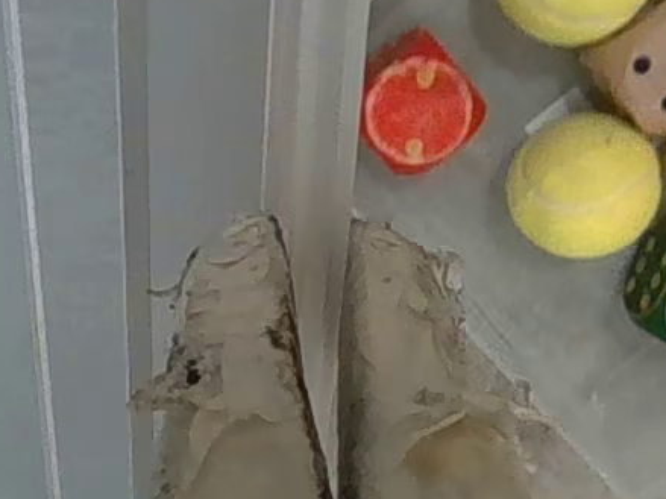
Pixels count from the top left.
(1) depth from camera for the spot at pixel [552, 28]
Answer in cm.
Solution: ~42 cm
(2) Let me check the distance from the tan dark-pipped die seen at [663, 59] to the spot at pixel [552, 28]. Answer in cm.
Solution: ~5 cm
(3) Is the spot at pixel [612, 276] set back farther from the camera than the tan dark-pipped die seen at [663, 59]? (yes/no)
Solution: Yes
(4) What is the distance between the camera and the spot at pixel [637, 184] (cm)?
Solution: ~44 cm
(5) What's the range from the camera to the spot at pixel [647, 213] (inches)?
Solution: ~18 in
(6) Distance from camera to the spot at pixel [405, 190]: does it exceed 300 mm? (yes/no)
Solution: Yes
